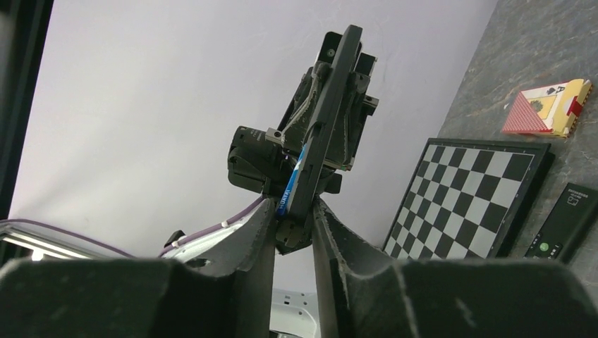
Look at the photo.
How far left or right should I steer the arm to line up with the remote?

Right 10.9 in

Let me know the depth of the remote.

Roughly 11.9 in

